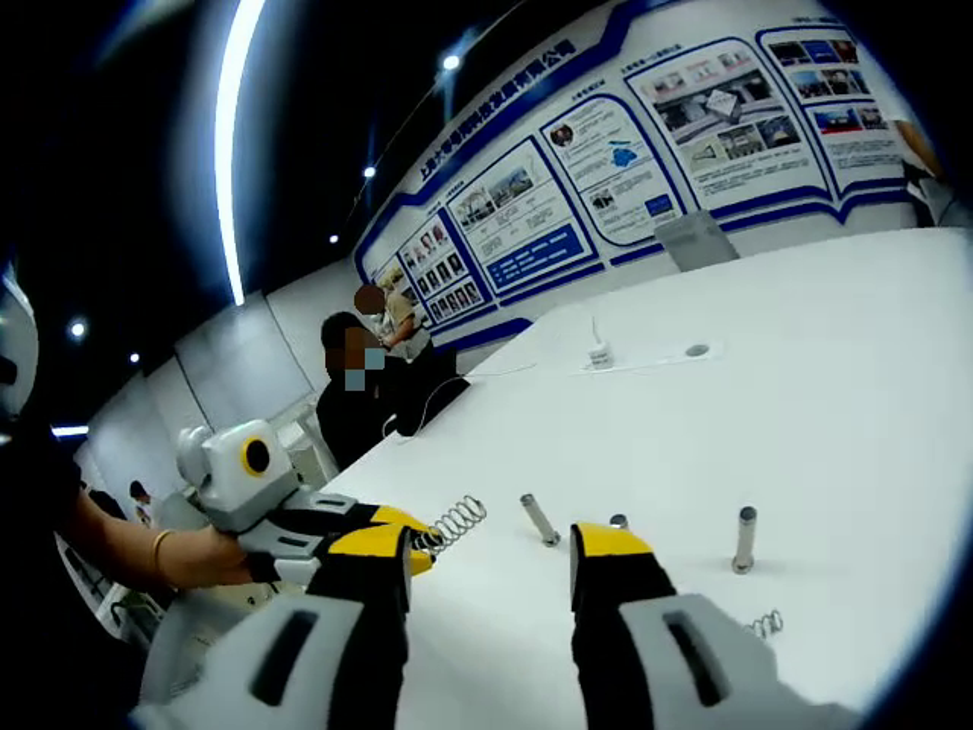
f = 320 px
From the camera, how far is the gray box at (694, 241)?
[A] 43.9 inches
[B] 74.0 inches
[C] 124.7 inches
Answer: A
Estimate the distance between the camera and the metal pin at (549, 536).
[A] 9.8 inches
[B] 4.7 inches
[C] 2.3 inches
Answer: A
